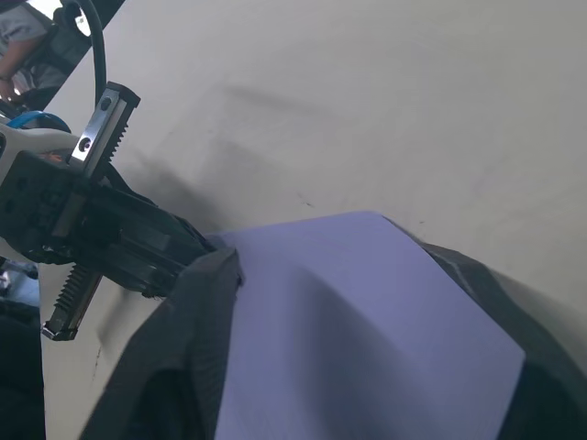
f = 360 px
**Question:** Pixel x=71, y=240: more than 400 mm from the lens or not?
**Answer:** No

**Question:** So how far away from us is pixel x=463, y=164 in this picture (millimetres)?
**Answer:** 106 mm

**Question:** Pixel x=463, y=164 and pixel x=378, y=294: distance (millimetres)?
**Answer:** 47 mm

